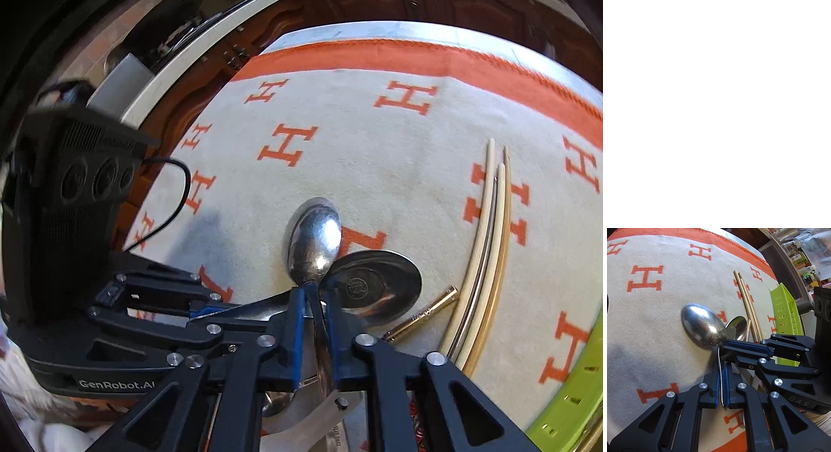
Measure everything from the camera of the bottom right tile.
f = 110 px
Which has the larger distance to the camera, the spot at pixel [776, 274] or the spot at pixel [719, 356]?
spot at pixel [776, 274]
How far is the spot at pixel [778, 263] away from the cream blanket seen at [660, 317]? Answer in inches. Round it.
34
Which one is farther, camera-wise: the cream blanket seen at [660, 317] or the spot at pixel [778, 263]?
spot at pixel [778, 263]
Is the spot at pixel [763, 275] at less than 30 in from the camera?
yep
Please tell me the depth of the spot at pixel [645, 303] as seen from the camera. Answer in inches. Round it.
4
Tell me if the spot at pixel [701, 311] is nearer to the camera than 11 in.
yep
